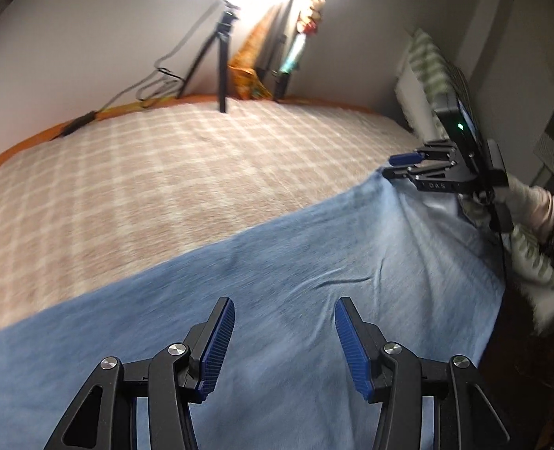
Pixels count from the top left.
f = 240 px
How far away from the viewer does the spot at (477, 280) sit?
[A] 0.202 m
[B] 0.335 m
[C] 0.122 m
A
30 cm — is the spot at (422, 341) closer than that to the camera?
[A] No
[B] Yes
B
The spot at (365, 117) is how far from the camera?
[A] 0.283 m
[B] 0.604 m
B
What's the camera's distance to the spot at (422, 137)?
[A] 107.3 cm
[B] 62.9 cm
B
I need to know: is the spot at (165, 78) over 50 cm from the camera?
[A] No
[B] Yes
A
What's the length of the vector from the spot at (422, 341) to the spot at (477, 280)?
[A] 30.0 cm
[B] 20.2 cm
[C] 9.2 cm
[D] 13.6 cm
D
